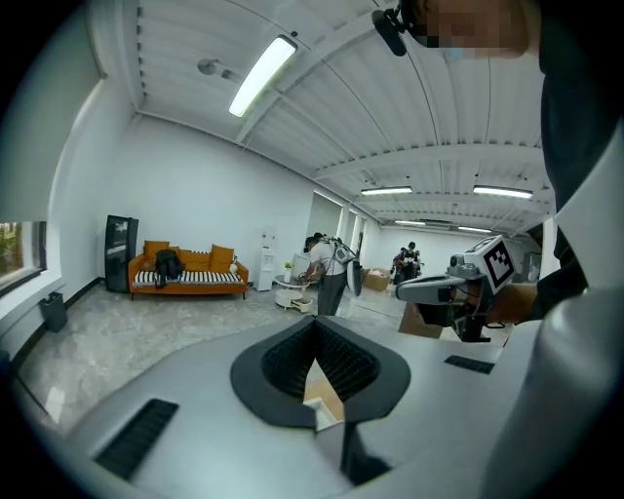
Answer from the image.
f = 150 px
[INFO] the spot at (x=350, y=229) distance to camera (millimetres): 5363
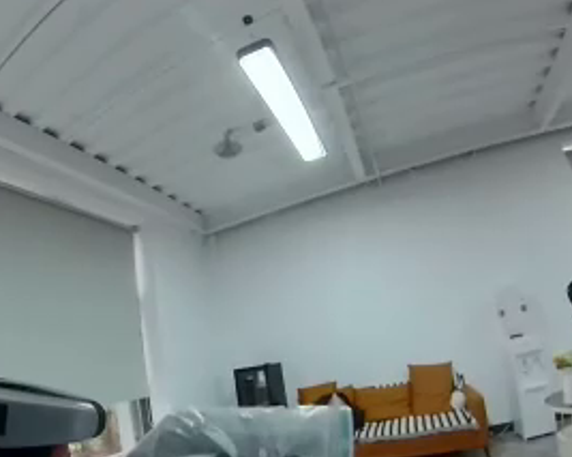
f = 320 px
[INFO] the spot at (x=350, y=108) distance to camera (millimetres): 2783
